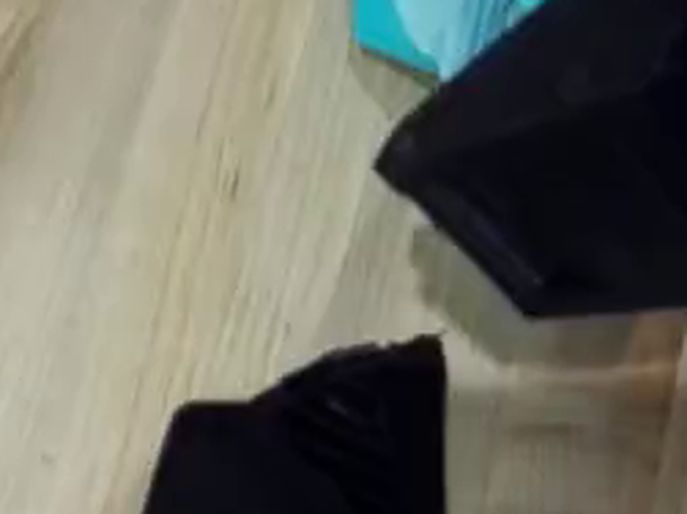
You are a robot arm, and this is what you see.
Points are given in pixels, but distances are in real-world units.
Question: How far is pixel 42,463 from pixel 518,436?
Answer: 5.7 inches.

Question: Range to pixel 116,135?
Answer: 13.1 inches.

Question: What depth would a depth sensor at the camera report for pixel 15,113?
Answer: 13.4 inches.

